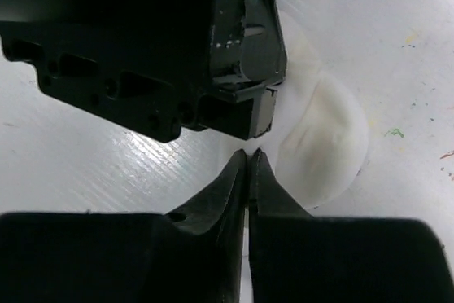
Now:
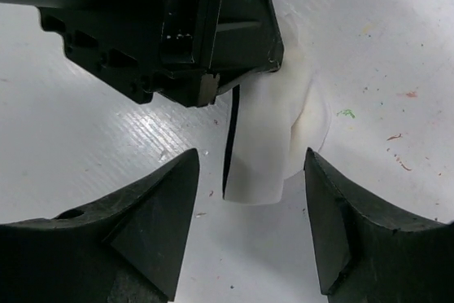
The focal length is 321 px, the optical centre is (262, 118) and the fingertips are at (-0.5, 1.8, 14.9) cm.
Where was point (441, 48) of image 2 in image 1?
out of view
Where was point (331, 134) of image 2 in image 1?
[380, 157]
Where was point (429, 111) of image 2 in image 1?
out of view
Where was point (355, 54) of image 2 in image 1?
[399, 68]
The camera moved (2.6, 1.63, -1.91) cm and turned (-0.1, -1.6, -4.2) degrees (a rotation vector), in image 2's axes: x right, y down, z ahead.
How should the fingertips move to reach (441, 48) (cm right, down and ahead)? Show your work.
Match in image 1: out of view, so can't triangulate
Depth ~ 19.0 cm
Right of the camera = (x - centre x) * depth / focal length = (441 - 262) * 19.0 / 321 = 10.6 cm
Down from the camera = (y - centre y) * depth / focal length = (48 - 118) * 19.0 / 321 = -4.1 cm
Offset = (right, down, depth) - fingertips = (10.6, -4.1, 19.0) - (-0.5, 1.8, 14.9) = (11.1, -5.9, 4.1) cm
If I closed now, would that point be between the fingertips? no
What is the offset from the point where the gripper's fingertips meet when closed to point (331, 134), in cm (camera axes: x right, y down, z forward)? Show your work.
Match in image 1: (380, 157)
Lens distortion: small
With the camera's turn undone = (380, 157) rotated by (0.1, 1.6, 4.2) degrees = (387, 166)
Parallax in x = 387 - 331 = 56 px
Pixels from centre = 387 - 262 = 125 px
Depth = (focal length * move right - pixels from centre * move ahead) / parallax = (321 * 2.6 - 125 * (-1.91)) / 56 = (834.6 - (-238.75)) / 56 = 1073.35 / 56 = 19.2 cm
Right of the camera = (x - centre x) * depth / focal length = (331 - 262) * 19.2 / 321 = 4.1 cm
Down from the camera = (y - centre y) * depth / focal length = (134 - 118) * 19.2 / 321 = 1.0 cm
Offset = (right, down, depth) - fingertips = (4.1, 1.0, 19.2) - (-0.5, 1.8, 14.9) = (4.6, -0.8, 4.3) cm
If I closed now, would that point be between the fingertips? no
